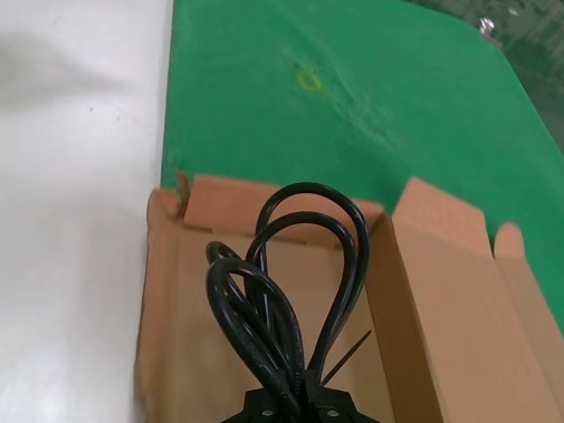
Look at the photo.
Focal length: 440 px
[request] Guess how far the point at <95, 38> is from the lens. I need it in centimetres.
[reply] 47.7
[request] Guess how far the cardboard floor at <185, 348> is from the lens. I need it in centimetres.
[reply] 31.1
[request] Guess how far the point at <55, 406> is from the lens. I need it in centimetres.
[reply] 26.7
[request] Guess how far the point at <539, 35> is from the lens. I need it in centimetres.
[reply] 346.4
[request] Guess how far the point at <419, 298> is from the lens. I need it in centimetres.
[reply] 35.7
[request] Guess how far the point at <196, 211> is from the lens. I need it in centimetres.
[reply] 35.8
